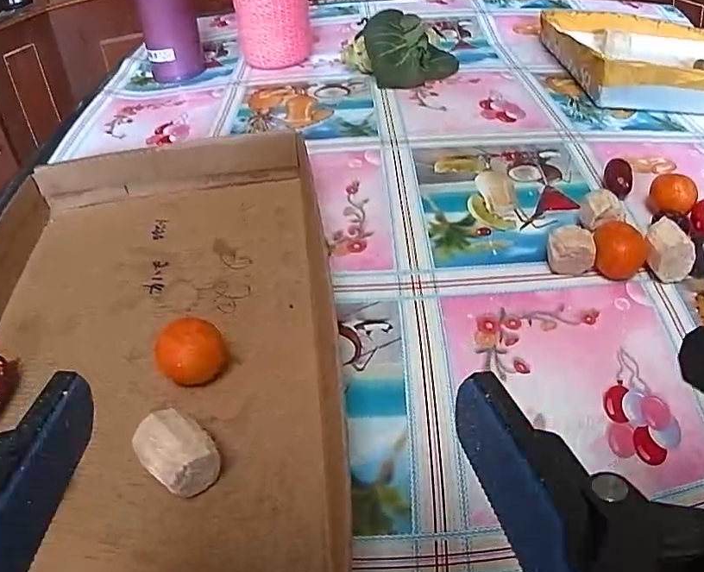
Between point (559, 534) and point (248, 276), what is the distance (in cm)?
24.3

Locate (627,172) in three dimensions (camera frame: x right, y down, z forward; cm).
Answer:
(19.2, -7.2, 32.5)

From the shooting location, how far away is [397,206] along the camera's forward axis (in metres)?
0.339

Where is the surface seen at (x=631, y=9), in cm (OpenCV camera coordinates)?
(40.3, -36.3, 58.9)

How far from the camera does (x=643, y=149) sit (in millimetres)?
374

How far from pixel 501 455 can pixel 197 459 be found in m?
0.131

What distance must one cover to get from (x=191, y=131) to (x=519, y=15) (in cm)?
43.7

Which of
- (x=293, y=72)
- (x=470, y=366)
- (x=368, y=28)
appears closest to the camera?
(x=470, y=366)

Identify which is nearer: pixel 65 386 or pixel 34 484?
pixel 34 484

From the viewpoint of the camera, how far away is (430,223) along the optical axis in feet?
1.063

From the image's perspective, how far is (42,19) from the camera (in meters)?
1.171

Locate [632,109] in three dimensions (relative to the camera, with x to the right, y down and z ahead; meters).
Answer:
(0.265, -0.153, 0.422)

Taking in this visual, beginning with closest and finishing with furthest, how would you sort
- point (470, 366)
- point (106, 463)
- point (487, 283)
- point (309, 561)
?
point (309, 561) → point (106, 463) → point (470, 366) → point (487, 283)

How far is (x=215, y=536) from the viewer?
18.6 cm

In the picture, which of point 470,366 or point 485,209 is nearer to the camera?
point 470,366

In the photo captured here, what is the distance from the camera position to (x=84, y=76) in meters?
1.326

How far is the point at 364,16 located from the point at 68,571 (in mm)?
630

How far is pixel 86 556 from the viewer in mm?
175

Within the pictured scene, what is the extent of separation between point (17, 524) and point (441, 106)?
1.435 feet

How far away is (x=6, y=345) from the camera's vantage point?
10.11 inches

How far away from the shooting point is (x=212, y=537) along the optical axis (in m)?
0.186

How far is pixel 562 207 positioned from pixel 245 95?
31.3 cm

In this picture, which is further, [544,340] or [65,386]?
[544,340]
